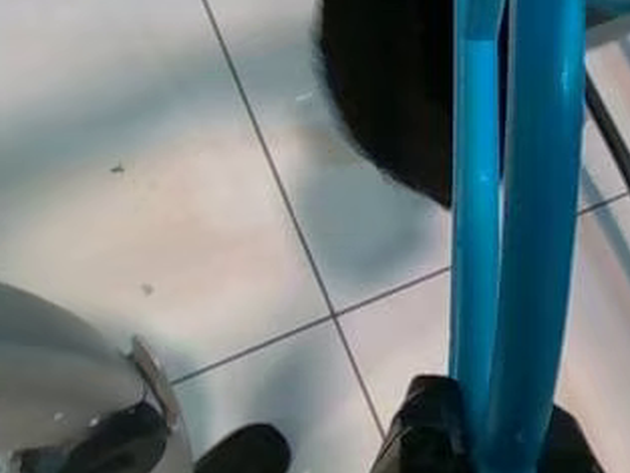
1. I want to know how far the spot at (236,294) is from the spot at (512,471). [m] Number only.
0.696
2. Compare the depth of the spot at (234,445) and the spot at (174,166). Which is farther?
spot at (174,166)
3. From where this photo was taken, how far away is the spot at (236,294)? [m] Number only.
0.759
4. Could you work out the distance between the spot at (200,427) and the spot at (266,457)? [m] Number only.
0.070
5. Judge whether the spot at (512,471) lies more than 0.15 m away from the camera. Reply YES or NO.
NO
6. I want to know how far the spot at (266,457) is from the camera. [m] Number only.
0.685
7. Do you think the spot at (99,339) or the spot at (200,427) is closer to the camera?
spot at (99,339)
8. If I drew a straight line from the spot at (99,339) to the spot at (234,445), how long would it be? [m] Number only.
0.324
